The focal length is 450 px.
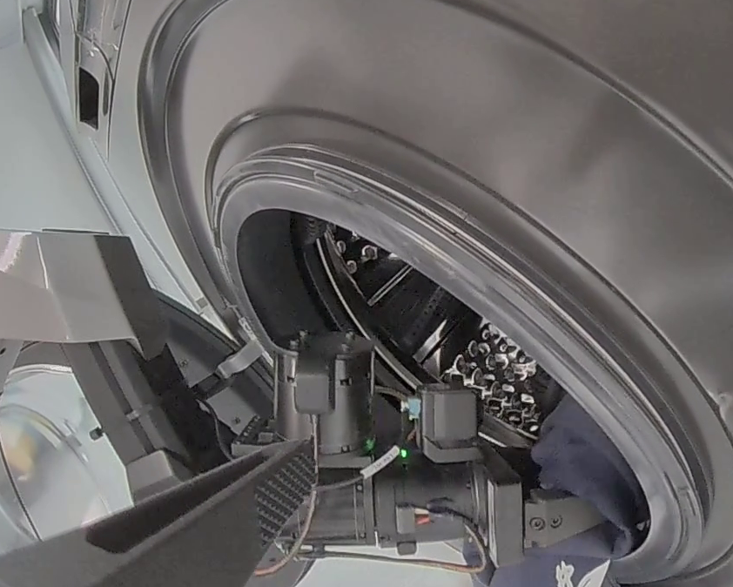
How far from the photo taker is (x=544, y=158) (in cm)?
9.0

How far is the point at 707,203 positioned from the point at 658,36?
0.109 ft

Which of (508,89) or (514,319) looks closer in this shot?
(508,89)

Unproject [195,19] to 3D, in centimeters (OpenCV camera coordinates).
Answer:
(-7.2, -9.9, 15.7)

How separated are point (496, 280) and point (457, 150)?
0.040m

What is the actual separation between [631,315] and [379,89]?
9.0 cm

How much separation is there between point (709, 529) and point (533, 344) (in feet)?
0.377

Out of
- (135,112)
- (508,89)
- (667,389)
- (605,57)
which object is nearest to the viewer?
(605,57)

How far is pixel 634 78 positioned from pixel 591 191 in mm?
30

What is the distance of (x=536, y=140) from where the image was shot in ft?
0.289

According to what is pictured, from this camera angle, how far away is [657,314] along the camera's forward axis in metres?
0.096

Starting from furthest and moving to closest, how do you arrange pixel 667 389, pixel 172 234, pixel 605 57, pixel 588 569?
pixel 172 234, pixel 588 569, pixel 667 389, pixel 605 57

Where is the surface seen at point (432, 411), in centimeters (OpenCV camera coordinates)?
(3.5, 6.8, 25.9)

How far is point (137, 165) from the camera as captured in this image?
34.4cm

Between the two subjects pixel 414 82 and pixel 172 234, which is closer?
pixel 414 82

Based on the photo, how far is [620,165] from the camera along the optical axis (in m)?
0.076

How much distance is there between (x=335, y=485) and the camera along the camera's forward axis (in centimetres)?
25.2

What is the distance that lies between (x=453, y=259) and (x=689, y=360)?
0.239 ft

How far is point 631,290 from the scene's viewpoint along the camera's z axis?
0.098m

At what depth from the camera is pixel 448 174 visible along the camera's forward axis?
0.119 m

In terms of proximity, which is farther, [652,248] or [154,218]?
[154,218]

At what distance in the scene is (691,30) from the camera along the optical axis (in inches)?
1.89

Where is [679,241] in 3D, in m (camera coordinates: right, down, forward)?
(0.063, -0.009, 0.077)
